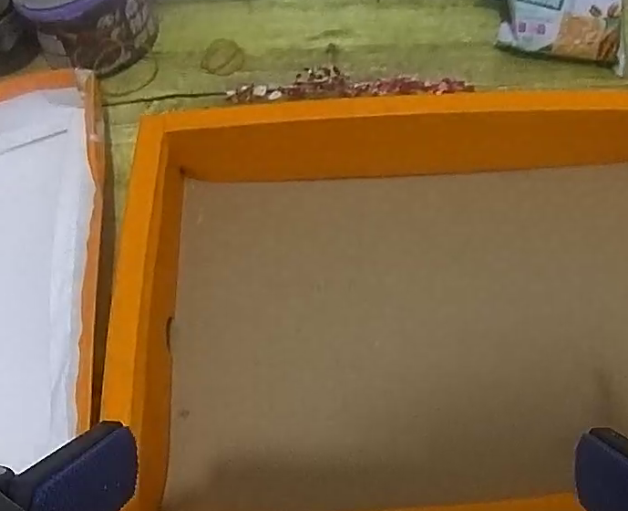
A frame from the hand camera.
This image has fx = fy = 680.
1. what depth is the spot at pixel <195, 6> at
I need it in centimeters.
From where the picture was taken, the spot at pixel <195, 6> is about 52.9 cm away.
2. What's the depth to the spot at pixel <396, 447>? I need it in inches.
The spot at pixel <396, 447> sits 13.2 in from the camera.
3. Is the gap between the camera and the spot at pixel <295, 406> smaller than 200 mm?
No.
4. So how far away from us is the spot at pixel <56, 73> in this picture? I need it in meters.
The z-distance from the camera to the spot at pixel <56, 73> is 0.443 m.
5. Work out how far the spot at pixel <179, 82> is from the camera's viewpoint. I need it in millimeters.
Relative to the camera, the spot at pixel <179, 82> sits at a depth of 484 mm.
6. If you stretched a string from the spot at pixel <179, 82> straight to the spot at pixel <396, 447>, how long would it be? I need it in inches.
As the crow flies, the spot at pixel <179, 82> to the spot at pixel <396, 447> is 11.9 in.
